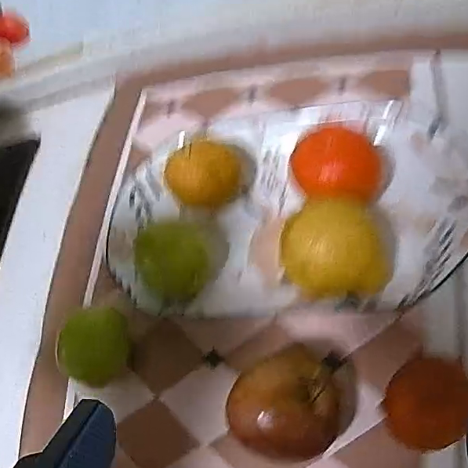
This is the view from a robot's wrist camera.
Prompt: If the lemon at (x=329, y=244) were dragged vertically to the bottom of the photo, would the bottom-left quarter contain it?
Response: no

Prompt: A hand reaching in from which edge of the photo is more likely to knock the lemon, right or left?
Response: right

